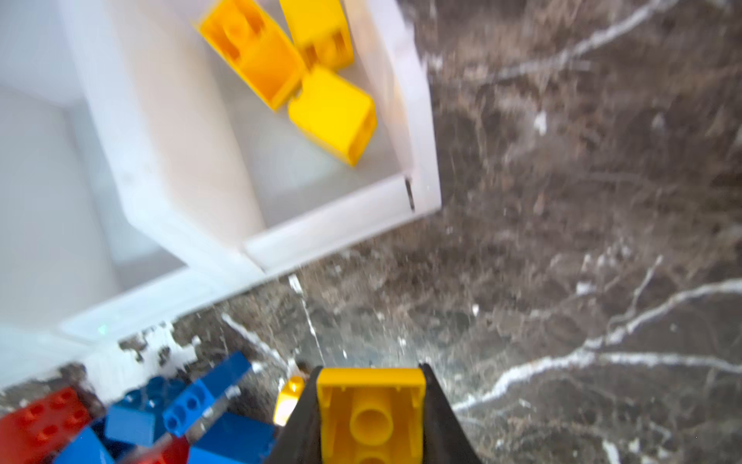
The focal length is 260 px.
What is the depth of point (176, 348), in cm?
19.1
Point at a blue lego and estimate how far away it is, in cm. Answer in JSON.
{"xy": [210, 387], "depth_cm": 15.0}
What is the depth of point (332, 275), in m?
0.180
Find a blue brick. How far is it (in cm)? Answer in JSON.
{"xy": [238, 440], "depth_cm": 16.5}
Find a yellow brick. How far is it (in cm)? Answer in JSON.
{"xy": [333, 111], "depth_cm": 14.3}
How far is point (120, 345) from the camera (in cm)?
19.6
